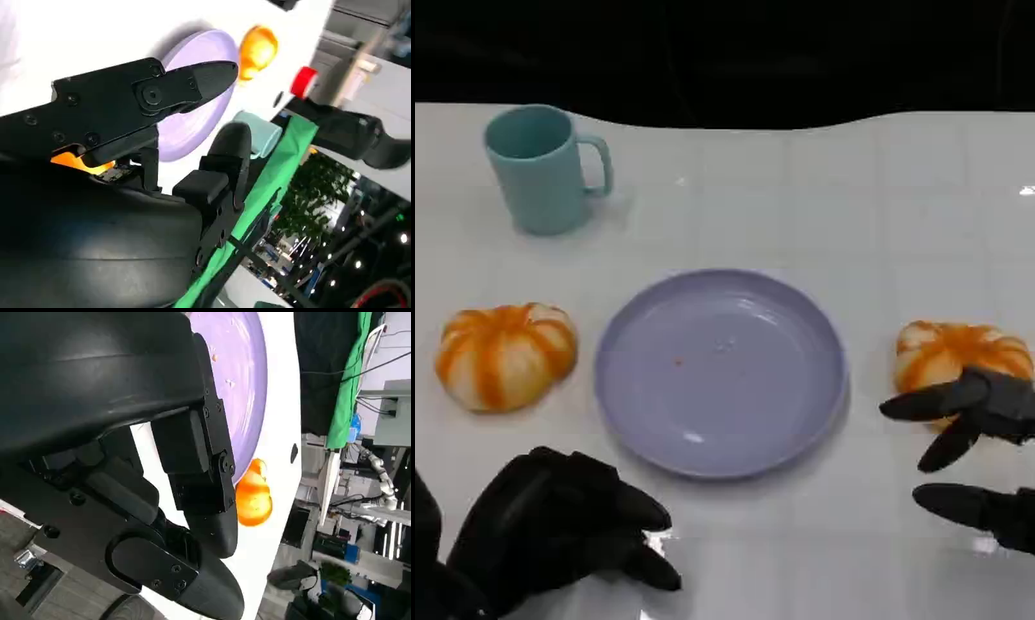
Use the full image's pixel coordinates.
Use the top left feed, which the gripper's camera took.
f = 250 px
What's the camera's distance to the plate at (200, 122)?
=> 42.4 cm
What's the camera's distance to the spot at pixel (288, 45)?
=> 58.9 cm
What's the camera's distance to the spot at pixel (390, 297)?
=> 413.8 cm
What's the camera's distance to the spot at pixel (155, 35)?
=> 26.3 cm
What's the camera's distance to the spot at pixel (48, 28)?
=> 18.1 cm
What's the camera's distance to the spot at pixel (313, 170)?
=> 419.5 cm
